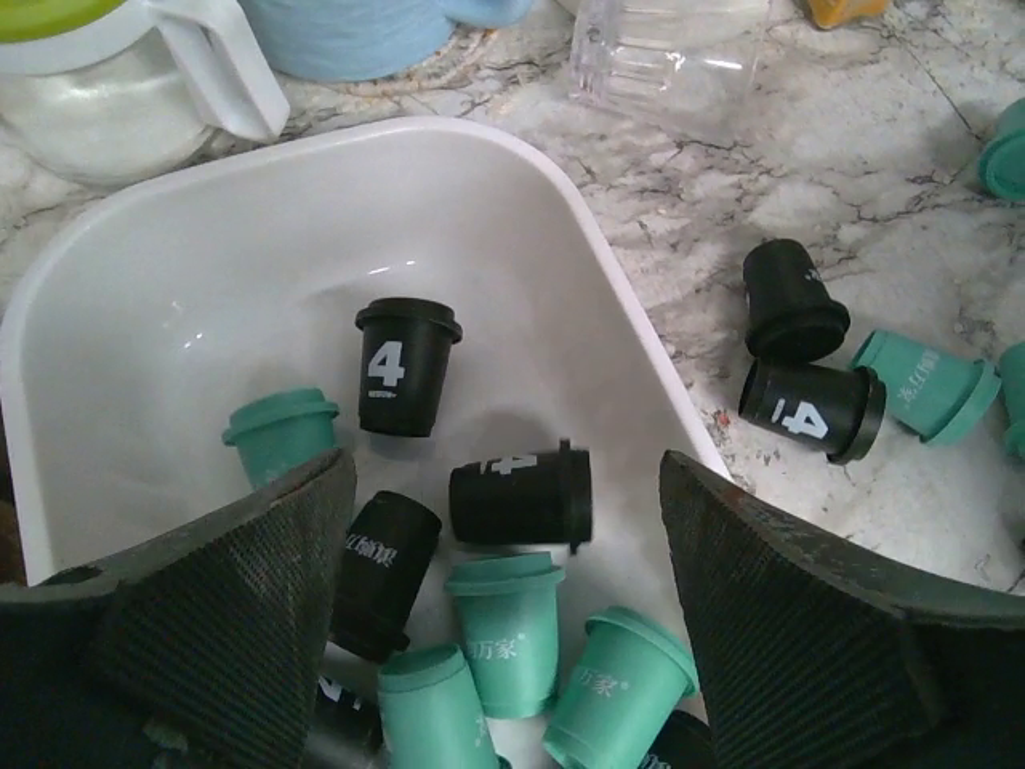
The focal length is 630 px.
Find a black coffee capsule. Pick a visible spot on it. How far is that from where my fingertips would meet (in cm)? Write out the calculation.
Where the fingertips would meet: pixel (485, 462), depth ≈ 15.0 cm
Black coffee capsule: pixel (532, 497), depth ≈ 19.0 cm
Ahead = object depth - fingertip depth = 19.0 - 15.0 = 4.0 cm
Right of the fingertips ≈ 1.2 cm
Down from the fingertips ≈ 1.6 cm
Straight-line distance = √(ahead² + right² + down²) = √(4.0² + 1.2² + 1.6²) = 4.5 cm
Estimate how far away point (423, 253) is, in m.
0.238
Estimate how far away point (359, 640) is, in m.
0.172
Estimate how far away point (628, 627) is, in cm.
17.5
